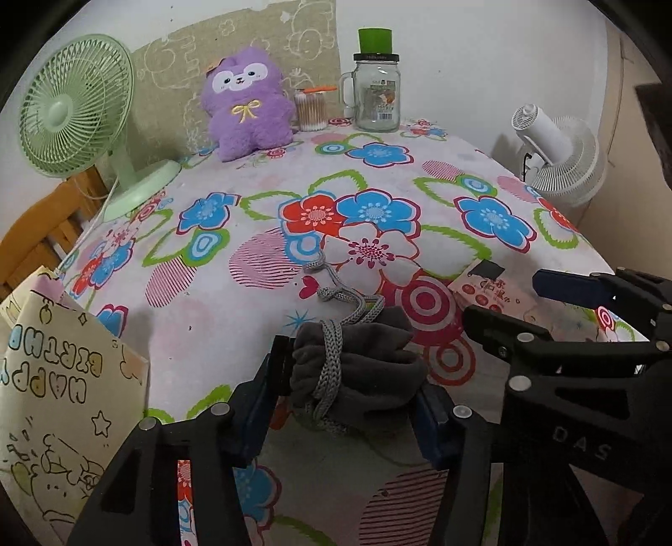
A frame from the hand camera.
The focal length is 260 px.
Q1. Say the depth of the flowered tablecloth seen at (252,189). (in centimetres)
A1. roughly 25.4 centimetres

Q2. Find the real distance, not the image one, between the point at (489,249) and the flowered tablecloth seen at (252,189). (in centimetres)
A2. roughly 23.9 centimetres

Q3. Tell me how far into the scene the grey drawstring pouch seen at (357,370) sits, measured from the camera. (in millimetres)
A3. roughly 88 millimetres

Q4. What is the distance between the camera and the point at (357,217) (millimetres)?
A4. roughly 205 millimetres

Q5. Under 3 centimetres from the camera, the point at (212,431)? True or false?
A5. false

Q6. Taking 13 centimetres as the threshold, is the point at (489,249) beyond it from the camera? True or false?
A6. true

